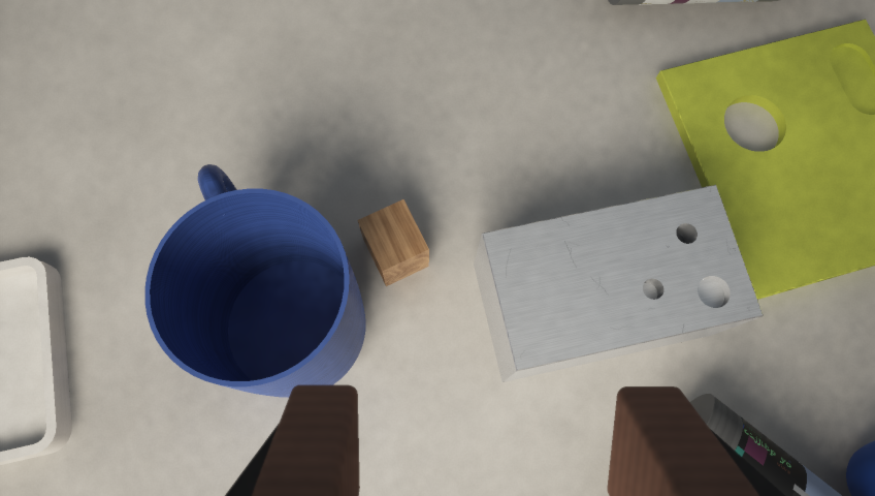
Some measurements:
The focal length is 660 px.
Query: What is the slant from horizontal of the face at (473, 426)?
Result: Roughly 0 deg
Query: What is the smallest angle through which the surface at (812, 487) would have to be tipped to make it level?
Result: Roughly 39 deg
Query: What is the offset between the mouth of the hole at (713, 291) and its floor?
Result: Roughly 6 millimetres
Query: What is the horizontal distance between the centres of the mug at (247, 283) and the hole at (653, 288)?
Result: Roughly 170 millimetres
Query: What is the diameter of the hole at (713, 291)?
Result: Roughly 15 millimetres
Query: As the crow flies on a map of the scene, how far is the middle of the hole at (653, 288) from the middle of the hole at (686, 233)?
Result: Roughly 32 millimetres
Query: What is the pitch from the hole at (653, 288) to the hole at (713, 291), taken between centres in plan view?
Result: Roughly 27 millimetres
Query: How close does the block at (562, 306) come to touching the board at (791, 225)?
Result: Roughly 23 millimetres
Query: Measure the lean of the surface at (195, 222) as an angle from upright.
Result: Roughly 0 deg
